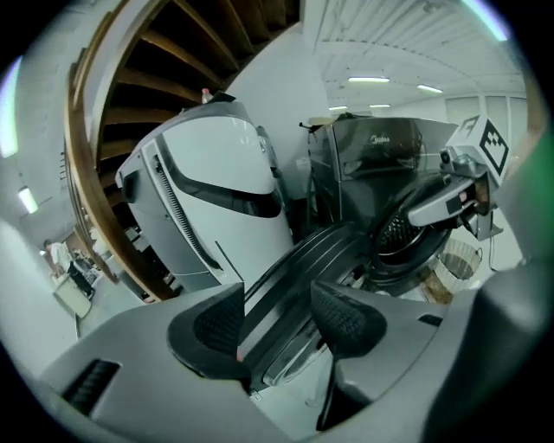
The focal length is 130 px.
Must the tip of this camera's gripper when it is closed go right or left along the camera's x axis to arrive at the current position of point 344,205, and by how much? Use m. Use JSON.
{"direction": "right", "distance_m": 0.172}

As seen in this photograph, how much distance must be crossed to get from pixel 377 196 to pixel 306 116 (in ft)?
5.569

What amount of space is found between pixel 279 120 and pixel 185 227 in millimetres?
1632

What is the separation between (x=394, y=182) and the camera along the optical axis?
26.1 cm

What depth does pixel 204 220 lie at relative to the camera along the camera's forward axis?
426mm

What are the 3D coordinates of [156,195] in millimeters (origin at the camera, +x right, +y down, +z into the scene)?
(-447, -89, 377)

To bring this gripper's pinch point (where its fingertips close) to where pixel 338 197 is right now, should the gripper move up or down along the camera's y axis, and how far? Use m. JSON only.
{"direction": "up", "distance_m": 0.112}

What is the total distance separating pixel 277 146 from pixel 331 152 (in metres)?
1.468

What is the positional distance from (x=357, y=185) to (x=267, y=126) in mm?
1592

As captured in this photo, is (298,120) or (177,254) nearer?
(177,254)

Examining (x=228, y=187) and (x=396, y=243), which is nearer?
(x=228, y=187)

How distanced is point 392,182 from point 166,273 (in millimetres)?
1917

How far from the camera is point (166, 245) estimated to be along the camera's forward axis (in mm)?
483

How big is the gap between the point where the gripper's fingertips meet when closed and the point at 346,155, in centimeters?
29.2

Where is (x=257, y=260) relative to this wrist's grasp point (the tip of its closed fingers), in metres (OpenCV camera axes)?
(-0.093, 0.117, 0.430)

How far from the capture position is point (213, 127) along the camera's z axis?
341 mm

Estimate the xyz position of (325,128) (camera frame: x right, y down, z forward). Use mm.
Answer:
(113, -215, 259)

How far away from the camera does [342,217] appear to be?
350 mm

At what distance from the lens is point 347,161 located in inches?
10.49

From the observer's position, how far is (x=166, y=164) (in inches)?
13.29

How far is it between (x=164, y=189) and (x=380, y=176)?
65.7cm

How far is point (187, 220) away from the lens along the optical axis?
1.378 ft

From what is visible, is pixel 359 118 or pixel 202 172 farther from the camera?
pixel 202 172

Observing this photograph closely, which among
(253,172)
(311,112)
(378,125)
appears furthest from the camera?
(311,112)

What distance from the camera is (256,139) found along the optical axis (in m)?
0.477

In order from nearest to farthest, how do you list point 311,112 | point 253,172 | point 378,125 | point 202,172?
point 378,125 < point 202,172 < point 253,172 < point 311,112

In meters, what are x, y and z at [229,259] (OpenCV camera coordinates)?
(-0.196, 0.161, 0.509)
